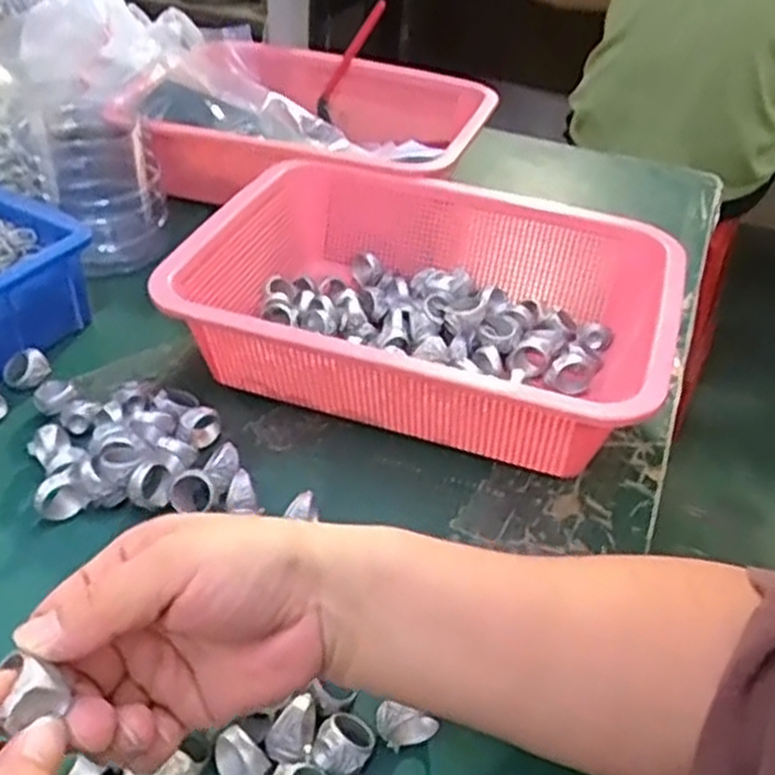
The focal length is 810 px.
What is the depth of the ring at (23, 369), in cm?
51.2
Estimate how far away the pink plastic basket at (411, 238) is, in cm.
53.6
